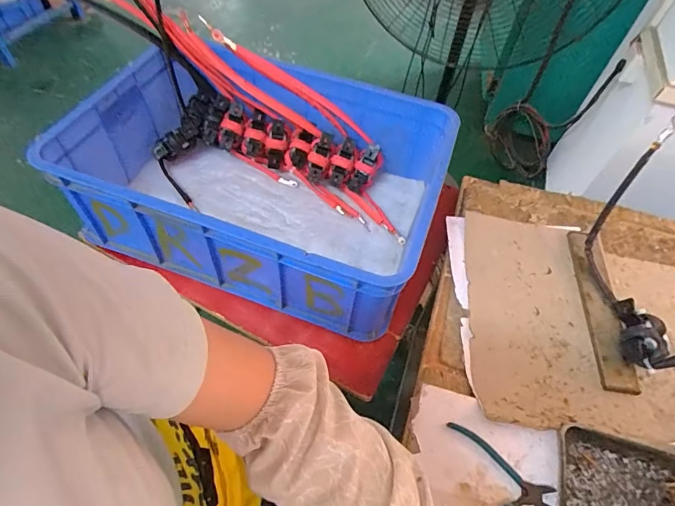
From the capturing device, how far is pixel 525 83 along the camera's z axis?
1.885m

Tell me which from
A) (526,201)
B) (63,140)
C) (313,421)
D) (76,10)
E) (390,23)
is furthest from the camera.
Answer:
(76,10)

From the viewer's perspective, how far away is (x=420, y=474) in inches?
13.37

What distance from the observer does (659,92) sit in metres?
1.126

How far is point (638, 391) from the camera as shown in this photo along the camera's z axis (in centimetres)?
63.4

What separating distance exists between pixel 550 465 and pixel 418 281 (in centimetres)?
33.5

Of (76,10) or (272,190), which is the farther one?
(76,10)

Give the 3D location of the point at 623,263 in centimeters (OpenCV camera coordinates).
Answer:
(53.5, 1.9, 78.6)

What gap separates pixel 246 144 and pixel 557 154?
5.000ft

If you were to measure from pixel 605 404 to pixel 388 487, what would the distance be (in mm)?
472

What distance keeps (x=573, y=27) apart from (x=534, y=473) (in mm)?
1733

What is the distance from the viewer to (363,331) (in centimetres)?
70.0

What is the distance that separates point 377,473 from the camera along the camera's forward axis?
12.59 inches

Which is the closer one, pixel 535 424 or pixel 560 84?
pixel 535 424

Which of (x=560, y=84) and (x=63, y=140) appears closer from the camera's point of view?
(x=63, y=140)

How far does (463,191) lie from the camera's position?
0.866 metres

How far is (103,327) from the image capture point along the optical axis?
0.204m

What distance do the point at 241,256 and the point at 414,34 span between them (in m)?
1.086

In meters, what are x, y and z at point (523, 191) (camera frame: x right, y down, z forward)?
(0.383, -0.126, 0.864)

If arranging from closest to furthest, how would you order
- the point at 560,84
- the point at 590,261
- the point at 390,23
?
the point at 590,261 < the point at 390,23 < the point at 560,84

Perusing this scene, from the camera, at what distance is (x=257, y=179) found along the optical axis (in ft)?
2.901

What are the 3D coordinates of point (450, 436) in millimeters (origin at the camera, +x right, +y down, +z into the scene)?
(151, 245, 561)

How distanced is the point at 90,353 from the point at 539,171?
2092 mm
